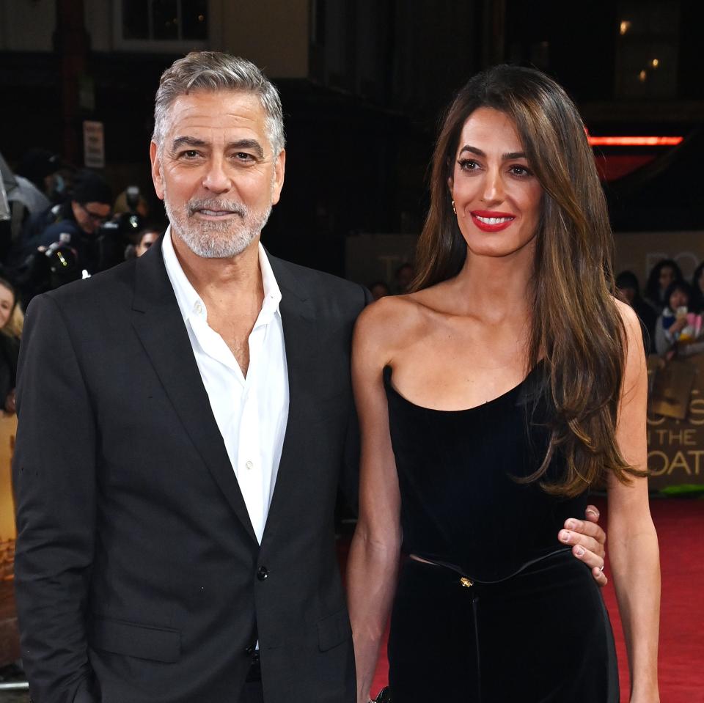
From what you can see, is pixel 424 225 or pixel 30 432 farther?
pixel 424 225

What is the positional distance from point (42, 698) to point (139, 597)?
252 millimetres

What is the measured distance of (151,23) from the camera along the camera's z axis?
13.3 m

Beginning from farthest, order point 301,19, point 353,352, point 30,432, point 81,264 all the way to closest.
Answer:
1. point 301,19
2. point 81,264
3. point 353,352
4. point 30,432

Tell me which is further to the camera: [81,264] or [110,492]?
[81,264]

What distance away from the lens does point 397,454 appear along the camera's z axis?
96.1 inches

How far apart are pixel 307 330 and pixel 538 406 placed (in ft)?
1.62

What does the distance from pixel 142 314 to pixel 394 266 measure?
25.5ft

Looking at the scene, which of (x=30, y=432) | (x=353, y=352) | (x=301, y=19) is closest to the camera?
(x=30, y=432)

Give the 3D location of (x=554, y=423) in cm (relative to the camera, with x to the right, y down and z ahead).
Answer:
(41, 14, 234)

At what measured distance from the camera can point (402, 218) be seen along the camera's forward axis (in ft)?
54.9

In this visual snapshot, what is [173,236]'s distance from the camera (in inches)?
90.0

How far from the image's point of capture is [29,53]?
1332 cm

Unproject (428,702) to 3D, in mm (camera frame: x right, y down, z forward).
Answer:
(155, 709, 2354)

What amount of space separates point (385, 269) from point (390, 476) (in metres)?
7.45

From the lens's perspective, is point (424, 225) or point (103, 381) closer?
point (103, 381)

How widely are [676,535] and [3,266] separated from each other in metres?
4.90

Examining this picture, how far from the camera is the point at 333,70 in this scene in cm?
1386

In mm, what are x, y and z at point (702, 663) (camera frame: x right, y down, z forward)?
(1559, 1387, 5191)

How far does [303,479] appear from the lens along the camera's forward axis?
2.19m

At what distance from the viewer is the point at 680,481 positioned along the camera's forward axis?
29.2ft

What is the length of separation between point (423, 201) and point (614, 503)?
1187mm

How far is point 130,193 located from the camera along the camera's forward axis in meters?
6.89
